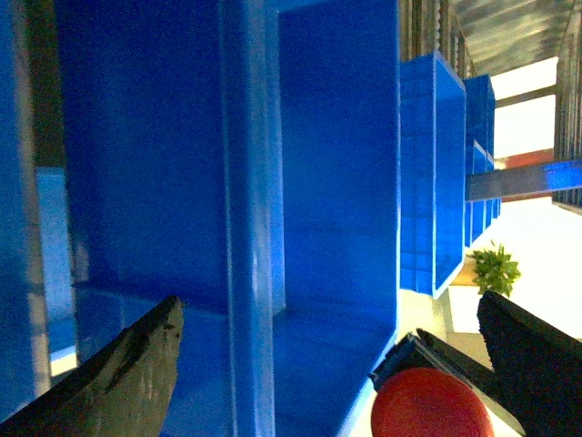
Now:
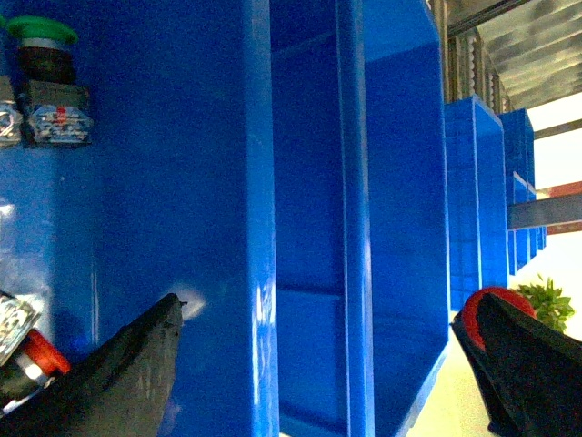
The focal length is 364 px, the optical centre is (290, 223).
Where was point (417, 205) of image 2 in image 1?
[365, 177]
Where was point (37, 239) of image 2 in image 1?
out of view
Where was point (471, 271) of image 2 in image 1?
[425, 248]
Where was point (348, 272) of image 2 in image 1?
[232, 285]
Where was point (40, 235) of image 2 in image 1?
out of view
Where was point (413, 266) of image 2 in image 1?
[359, 246]
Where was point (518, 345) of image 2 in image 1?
on the gripper
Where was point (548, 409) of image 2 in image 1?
on the gripper
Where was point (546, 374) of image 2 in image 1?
on the gripper
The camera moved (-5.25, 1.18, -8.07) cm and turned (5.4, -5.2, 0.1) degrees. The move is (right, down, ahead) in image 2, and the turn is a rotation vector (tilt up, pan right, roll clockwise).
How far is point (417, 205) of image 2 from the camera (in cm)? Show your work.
Same point in image 1: (365, 177)
Lens distortion: small
Without the rotation = (365, 177) rotated by (-5.4, 5.2, -0.1) degrees = (399, 211)
Disparity in x = 399 − 417 = -18 px
Pixels from centre = 399 − 290 = 109 px
Depth = (focal length × move right − pixels from centre × move ahead) ÷ disparity = (364 × (-5.25) − 109 × (-8.07)) ÷ (-18) = (-1911 − (-879.63)) ÷ (-18) = -1031.37 ÷ (-18) = 57.3 cm
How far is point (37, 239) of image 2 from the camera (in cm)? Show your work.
Same point in image 1: out of view, so can't triangulate
Depth by eye ≈ 23.7 cm
